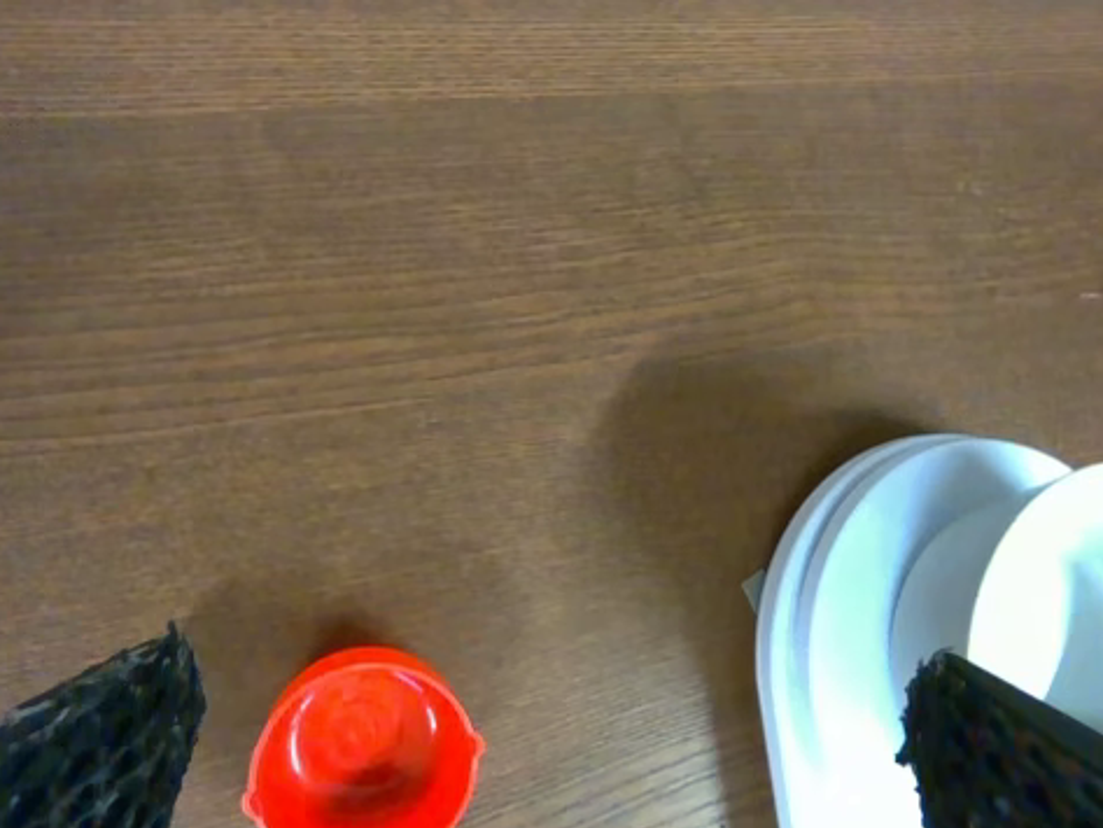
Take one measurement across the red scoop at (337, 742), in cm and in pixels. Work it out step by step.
Physical size ≈ 5.8 cm
Opposite edges: (260, 742), (481, 742)
Size in the image = 481 - 260 = 221 px
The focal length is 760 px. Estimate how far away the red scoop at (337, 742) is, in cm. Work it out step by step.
Distance = focal length * physical size / size in the image = 760 * 5.8 / 221 = 19.9 cm
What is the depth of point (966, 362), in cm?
30.9
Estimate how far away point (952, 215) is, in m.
0.320
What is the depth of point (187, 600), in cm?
22.3
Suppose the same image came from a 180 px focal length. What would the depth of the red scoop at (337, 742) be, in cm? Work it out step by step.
Distance = focal length * physical size / size in the image = 180 * 5.8 / 221 = 4.7 cm
